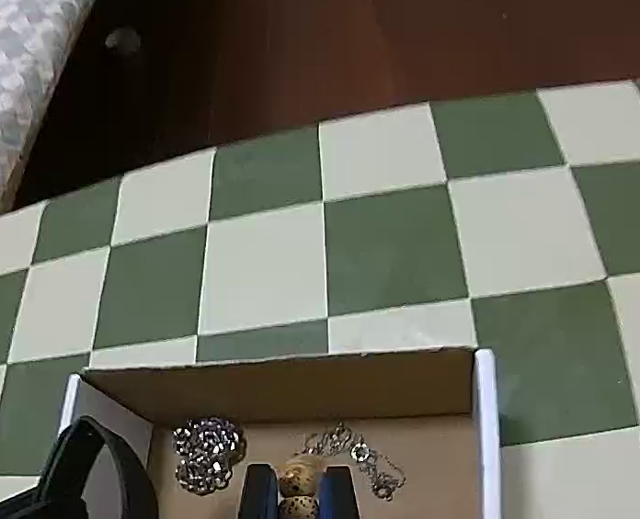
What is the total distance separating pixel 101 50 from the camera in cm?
142.6

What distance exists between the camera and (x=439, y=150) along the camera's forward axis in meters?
0.342

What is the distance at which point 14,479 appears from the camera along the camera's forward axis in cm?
29.1

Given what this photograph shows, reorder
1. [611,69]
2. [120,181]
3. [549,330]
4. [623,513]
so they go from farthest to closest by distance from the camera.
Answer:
[611,69] → [120,181] → [549,330] → [623,513]

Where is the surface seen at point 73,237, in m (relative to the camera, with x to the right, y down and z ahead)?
(-0.179, -0.020, 0.387)

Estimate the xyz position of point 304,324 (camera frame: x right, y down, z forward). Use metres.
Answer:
(-0.008, 0.034, 0.299)

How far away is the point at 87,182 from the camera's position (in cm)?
112.0

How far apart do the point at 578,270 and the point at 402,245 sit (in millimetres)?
97

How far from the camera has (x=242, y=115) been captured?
3.608ft

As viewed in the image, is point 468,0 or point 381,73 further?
point 468,0

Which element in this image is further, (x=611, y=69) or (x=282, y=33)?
(x=282, y=33)

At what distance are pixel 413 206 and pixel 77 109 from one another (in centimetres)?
121.8

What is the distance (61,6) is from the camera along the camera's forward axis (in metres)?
0.707

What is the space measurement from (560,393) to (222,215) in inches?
8.89

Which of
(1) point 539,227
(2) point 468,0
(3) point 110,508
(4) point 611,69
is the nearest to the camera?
(3) point 110,508

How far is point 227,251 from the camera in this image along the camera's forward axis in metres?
0.340

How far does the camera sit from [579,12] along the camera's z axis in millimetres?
1063

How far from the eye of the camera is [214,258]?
339mm

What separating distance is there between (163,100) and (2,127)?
68.2 cm

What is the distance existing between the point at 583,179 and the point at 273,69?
95.6 centimetres

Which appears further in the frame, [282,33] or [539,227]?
[282,33]

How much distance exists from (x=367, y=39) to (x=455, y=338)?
3.310ft

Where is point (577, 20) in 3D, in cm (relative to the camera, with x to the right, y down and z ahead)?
(54.4, -52.6, 104.9)
